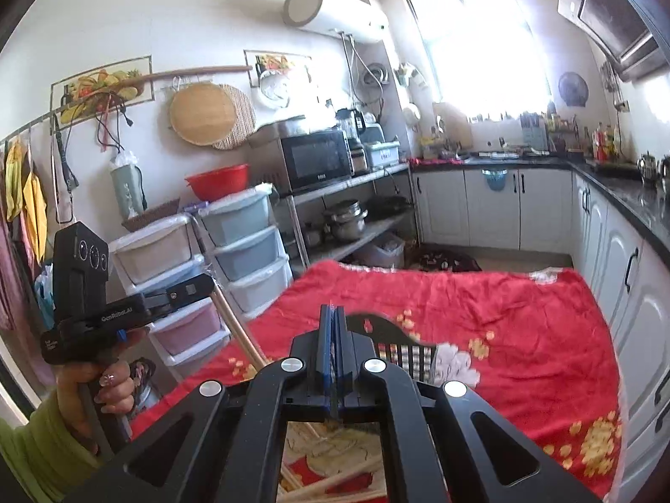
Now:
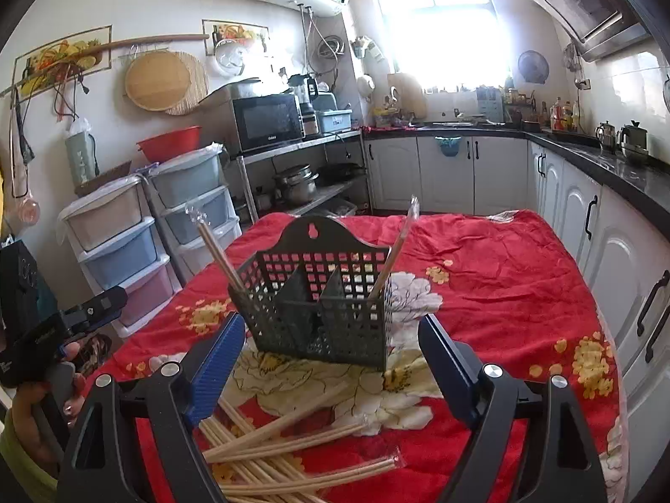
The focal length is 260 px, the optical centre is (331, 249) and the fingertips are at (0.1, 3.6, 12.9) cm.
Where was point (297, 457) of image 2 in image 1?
out of view
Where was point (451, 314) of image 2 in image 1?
[486, 393]
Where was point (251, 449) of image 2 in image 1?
[299, 502]
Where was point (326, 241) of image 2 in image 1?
[380, 334]
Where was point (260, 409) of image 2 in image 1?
[308, 469]
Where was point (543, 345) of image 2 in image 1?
[560, 427]
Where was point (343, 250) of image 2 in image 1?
[395, 342]
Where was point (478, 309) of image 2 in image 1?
[511, 387]
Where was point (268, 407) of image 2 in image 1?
[315, 468]
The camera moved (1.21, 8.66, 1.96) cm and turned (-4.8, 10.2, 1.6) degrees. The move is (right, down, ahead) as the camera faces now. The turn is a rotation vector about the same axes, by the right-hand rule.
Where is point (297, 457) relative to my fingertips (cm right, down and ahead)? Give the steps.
Same point in image 1: out of view, so can't triangulate
Depth ≈ 18.6 cm
Right of the camera ≈ -3.2 cm
Down from the camera ≈ 19.7 cm
Offset = (right, down, depth) - fingertips = (-3.2, 19.7, 18.6) - (0.1, 3.6, 12.9) = (-3.3, 16.1, 5.7) cm
Between the fingers? no
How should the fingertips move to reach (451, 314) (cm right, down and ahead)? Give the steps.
Same point in image 1: (486, 393)
Lens distortion: too large to triangulate
Depth ≈ 31.1 cm
Right of the camera ≈ 16.0 cm
Down from the camera ≈ 8.6 cm
Offset = (right, down, depth) - fingertips = (16.0, 8.6, 31.1) - (0.1, 3.6, 12.9) = (15.9, 5.0, 18.2) cm
Between the fingers? no
